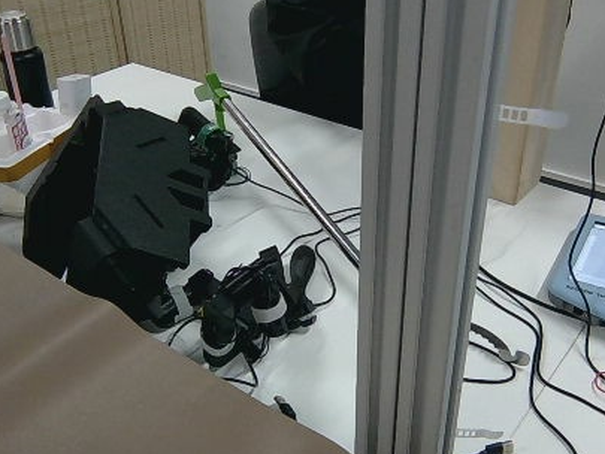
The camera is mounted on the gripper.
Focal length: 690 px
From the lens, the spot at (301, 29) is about 1.332 m away.
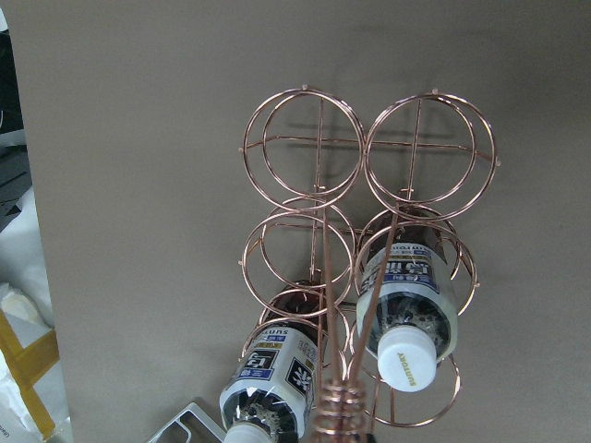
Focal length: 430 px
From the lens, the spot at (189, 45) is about 0.430 m away.
